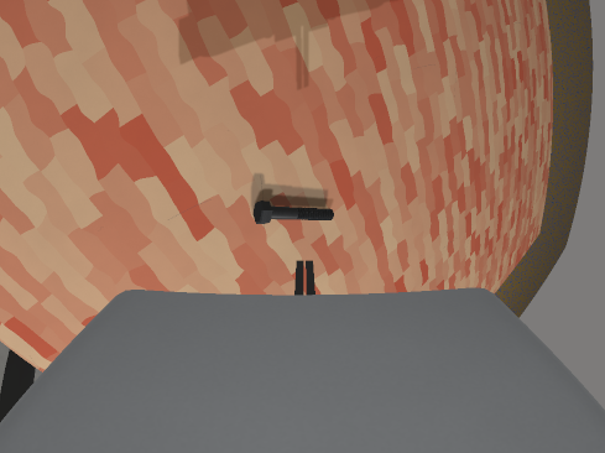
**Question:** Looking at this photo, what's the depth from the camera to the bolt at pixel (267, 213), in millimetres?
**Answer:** Around 221 mm.

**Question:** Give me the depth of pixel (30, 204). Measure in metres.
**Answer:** Around 0.145 m.

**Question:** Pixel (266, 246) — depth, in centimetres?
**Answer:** Around 25.1 cm.

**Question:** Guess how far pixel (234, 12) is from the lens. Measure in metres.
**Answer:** Around 0.164 m.

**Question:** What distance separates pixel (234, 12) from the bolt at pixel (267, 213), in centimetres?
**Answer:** Around 14.0 cm.

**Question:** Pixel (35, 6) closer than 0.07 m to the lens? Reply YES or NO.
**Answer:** NO.

